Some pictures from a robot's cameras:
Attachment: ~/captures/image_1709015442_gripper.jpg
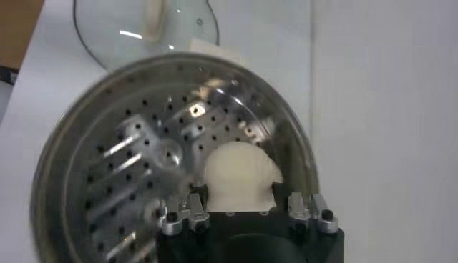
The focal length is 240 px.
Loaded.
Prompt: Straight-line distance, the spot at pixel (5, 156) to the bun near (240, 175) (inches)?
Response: about 15.1 inches

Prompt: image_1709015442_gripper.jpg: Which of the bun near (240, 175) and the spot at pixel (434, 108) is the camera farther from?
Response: the spot at pixel (434, 108)

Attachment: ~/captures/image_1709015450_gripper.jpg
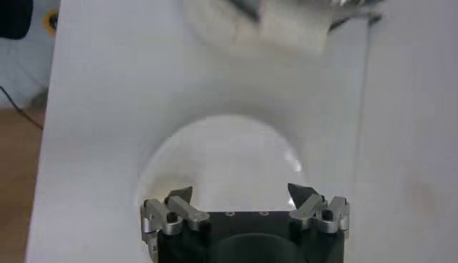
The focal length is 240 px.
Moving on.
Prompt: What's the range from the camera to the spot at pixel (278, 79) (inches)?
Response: about 18.4 inches

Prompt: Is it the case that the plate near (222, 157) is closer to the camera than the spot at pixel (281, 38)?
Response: no

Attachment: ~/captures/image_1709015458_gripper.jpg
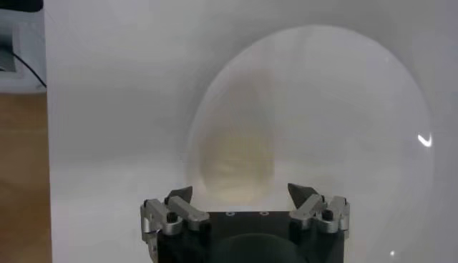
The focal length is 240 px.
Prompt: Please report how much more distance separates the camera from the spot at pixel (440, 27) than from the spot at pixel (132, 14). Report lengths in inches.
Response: about 2.9 inches

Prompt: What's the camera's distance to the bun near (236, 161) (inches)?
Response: about 10.7 inches

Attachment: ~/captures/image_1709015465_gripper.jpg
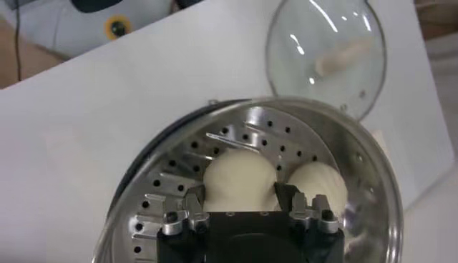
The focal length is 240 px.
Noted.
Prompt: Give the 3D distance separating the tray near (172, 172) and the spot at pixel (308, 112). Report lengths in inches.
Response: about 5.9 inches

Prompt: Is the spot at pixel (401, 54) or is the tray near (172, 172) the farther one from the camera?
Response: the spot at pixel (401, 54)

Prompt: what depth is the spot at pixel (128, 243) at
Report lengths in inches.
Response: about 8.9 inches

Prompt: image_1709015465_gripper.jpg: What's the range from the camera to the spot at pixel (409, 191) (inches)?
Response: about 22.4 inches

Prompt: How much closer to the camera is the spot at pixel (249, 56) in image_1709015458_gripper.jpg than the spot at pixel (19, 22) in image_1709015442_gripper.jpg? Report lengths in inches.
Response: 30.7 inches

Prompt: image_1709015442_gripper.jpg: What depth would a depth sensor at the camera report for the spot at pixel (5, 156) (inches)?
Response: about 14.4 inches

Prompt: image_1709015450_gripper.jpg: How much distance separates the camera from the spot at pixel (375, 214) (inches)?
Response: about 19.2 inches

